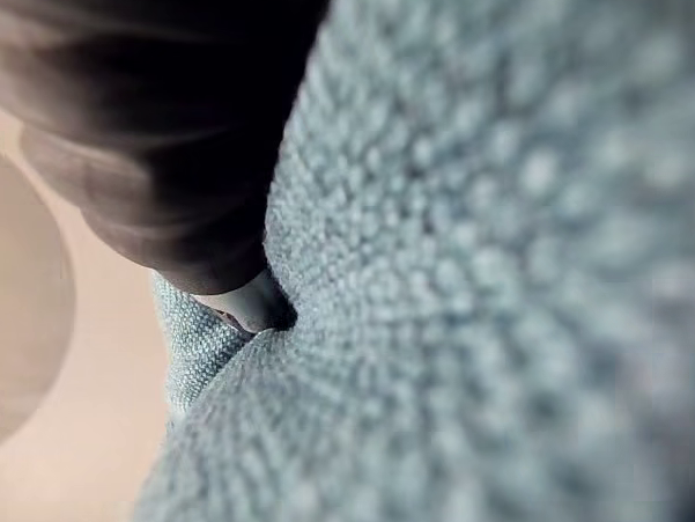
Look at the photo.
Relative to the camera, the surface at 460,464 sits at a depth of 2.7 centimeters.
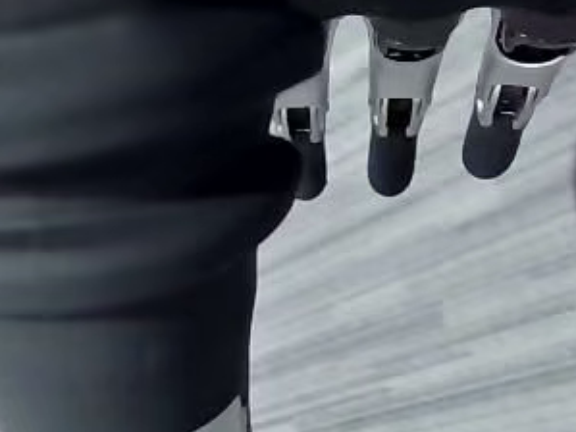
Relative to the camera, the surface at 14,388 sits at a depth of 6.3 centimeters.
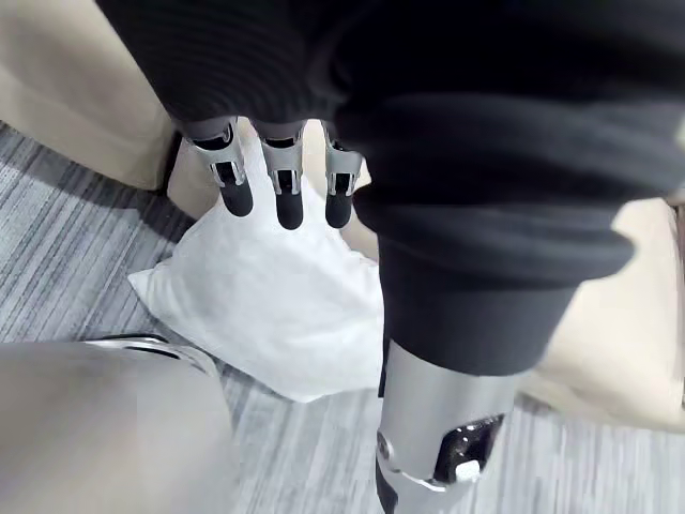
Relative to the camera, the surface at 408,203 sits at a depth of 5.8 centimeters.
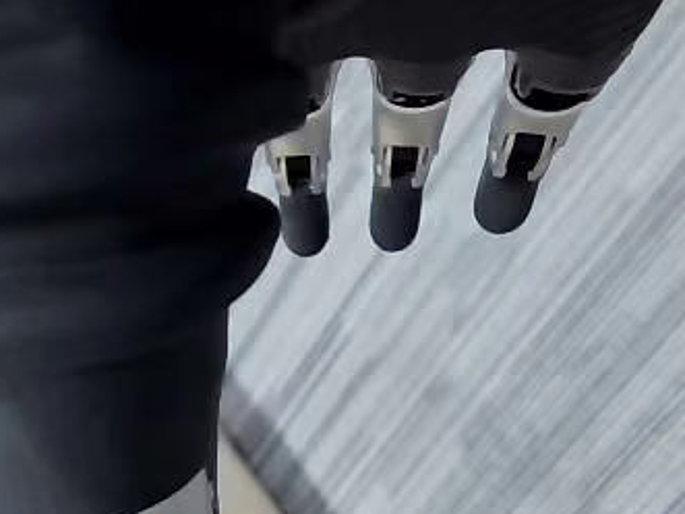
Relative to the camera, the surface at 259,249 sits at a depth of 6.5 centimeters.
